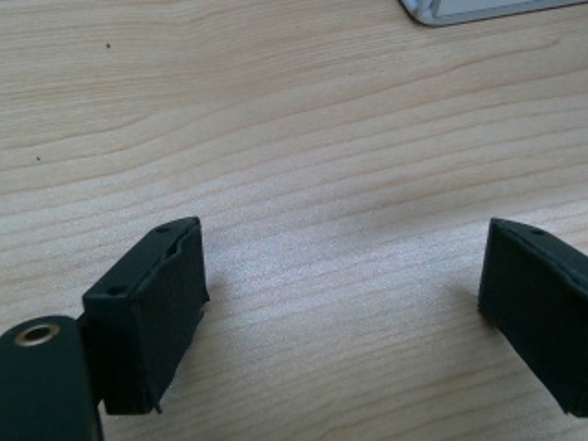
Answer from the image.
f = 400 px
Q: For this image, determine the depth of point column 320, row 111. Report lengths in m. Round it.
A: 0.14
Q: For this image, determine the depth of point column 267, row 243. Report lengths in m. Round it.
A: 0.11
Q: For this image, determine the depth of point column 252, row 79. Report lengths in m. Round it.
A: 0.15
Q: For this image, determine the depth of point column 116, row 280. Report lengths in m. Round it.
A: 0.07
